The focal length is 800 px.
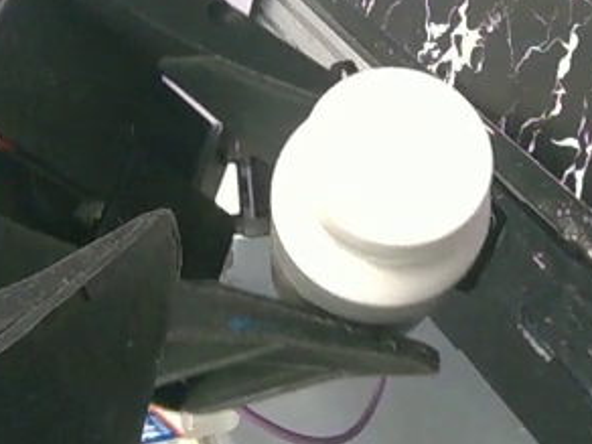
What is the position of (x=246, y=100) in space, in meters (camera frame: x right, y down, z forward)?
(-0.013, -0.034, 0.220)

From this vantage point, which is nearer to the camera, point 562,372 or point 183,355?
point 183,355

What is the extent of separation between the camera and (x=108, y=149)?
0.21m

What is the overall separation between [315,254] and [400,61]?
46.5cm

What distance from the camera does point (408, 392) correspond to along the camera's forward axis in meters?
0.64

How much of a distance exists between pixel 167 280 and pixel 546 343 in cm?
40.3

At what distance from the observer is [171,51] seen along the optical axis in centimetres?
21.1

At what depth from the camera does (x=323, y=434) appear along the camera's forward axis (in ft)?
2.53

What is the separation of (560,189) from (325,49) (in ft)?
1.00

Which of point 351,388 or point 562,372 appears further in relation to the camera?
point 351,388

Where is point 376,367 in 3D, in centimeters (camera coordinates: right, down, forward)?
(2.0, 3.6, 20.3)

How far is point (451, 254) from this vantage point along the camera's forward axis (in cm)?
16.6

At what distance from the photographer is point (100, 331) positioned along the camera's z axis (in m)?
0.12

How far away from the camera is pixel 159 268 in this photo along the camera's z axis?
14.3 centimetres

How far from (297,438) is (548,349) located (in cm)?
36.8

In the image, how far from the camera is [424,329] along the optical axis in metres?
0.61

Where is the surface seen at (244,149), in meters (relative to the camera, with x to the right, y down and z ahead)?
(-0.016, -0.023, 0.253)

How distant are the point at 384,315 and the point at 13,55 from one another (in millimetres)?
105

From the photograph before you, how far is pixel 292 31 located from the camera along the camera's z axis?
30.24 inches

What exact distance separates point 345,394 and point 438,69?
0.31 metres

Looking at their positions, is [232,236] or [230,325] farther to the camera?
[232,236]

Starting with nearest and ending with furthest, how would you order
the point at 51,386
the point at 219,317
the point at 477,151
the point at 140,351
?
the point at 51,386 < the point at 140,351 < the point at 477,151 < the point at 219,317

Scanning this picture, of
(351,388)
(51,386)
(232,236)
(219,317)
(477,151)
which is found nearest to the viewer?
(51,386)
